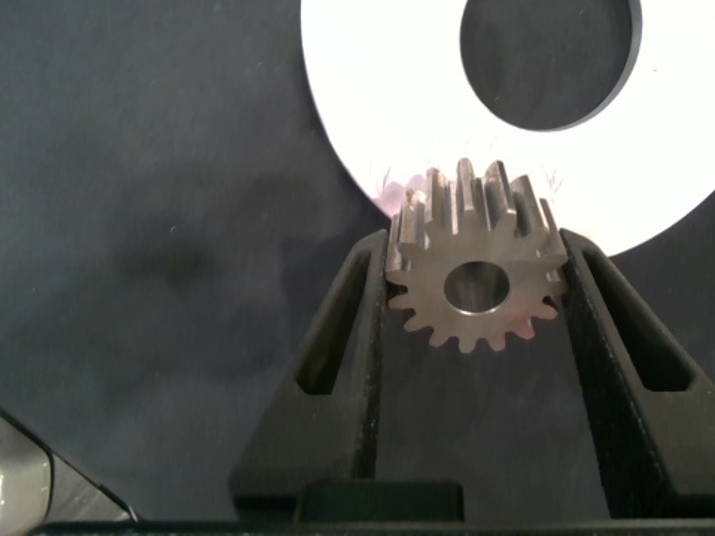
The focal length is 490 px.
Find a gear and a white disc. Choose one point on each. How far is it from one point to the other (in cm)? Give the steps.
Gear: at (477, 250), depth ≈ 10.4 cm
White disc: at (626, 168), depth ≈ 14.5 cm
Difference in the image plane ≈ 5.6 cm
Depth difference = 14.5 - 10.4 = 4.1 cm
Distance = √(difference in the image plane² + depth difference²) = √(5.6² + 4.1²) = 6.9 cm
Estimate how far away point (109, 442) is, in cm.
19.6
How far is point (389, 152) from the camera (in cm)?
14.5
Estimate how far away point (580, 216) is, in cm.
15.1
